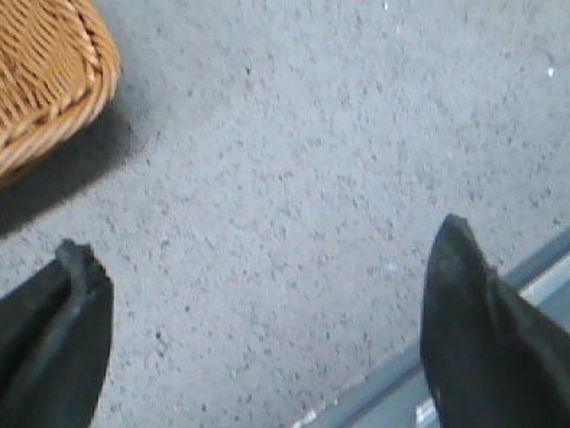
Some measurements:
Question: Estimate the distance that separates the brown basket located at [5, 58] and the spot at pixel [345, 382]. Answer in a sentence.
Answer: Taking depth into account, the brown basket located at [5, 58] and the spot at pixel [345, 382] are 0.230 m apart.

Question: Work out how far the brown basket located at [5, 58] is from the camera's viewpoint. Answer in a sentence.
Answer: From the viewpoint of this photo, the brown basket located at [5, 58] is 0.356 m away.

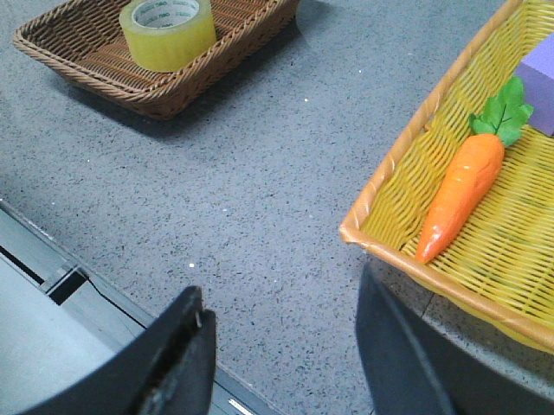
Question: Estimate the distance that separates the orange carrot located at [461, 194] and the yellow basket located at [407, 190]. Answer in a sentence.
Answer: Taking depth into account, the orange carrot located at [461, 194] and the yellow basket located at [407, 190] are 0.044 m apart.

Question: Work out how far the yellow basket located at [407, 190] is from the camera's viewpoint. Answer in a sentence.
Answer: From the viewpoint of this photo, the yellow basket located at [407, 190] is 0.343 m away.

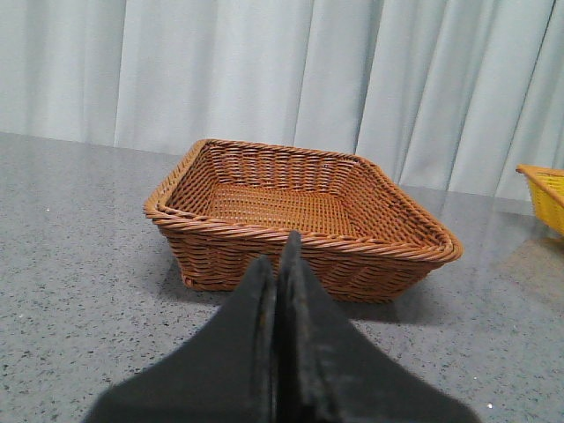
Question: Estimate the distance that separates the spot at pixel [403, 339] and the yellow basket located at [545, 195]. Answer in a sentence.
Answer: Taking depth into account, the spot at pixel [403, 339] and the yellow basket located at [545, 195] are 0.398 m apart.

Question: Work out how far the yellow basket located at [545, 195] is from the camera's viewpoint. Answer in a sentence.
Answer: From the viewpoint of this photo, the yellow basket located at [545, 195] is 0.590 m away.

